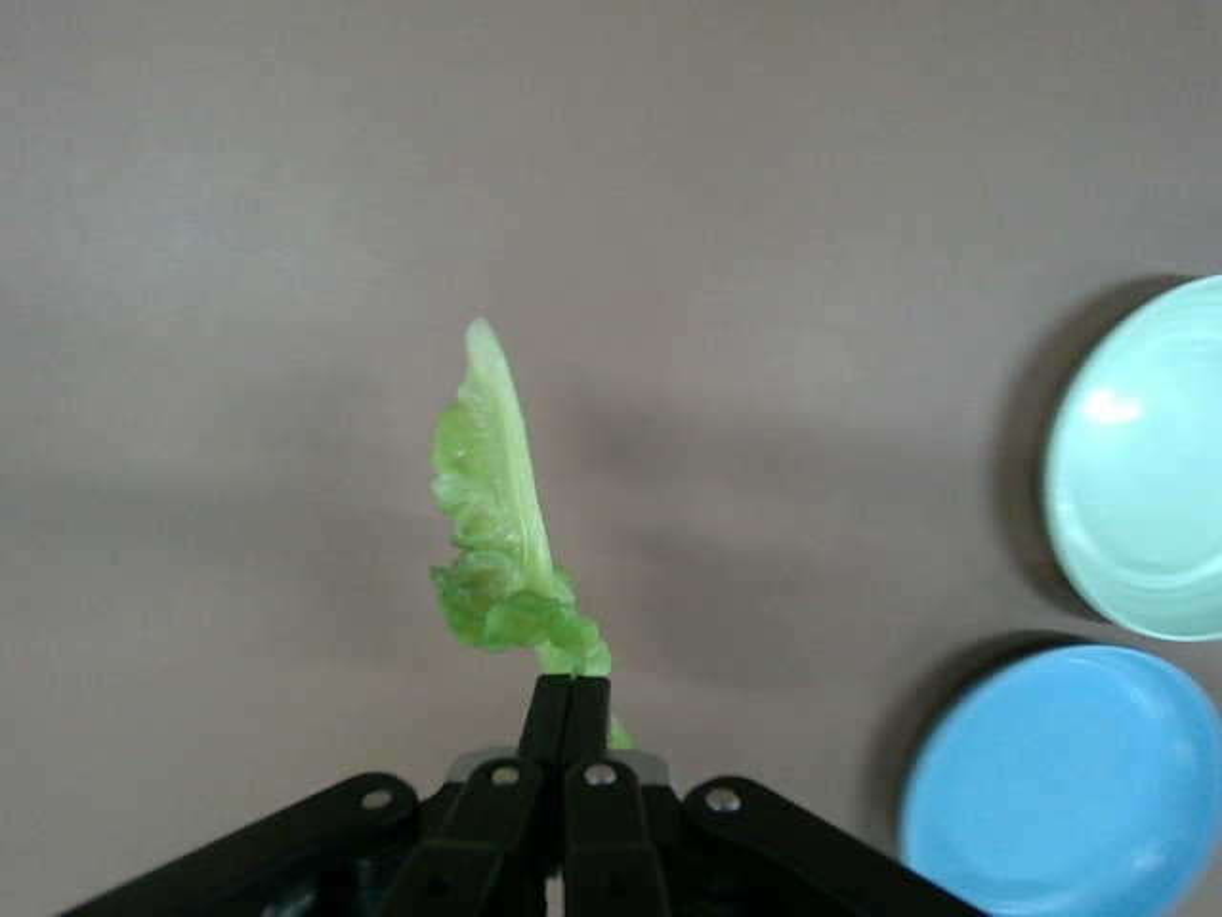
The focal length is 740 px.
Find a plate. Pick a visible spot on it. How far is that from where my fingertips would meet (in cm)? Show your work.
Where the fingertips would meet: at (570, 746), depth ≈ 16.4 cm
Plate: at (1135, 444), depth ≈ 39.5 cm
Ahead = object depth − fingertip depth = 39.5 − 16.4 = 23.1 cm
Right of the fingertips ≈ 28.9 cm
Down from the fingertips ≈ -7.4 cm
Total distance = √(ahead² + right² + down²) = √(23.1² + 28.9² + (-7.4)²) = 37.7 cm
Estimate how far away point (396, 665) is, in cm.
37.3
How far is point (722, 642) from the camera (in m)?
0.40
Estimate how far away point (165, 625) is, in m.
0.36
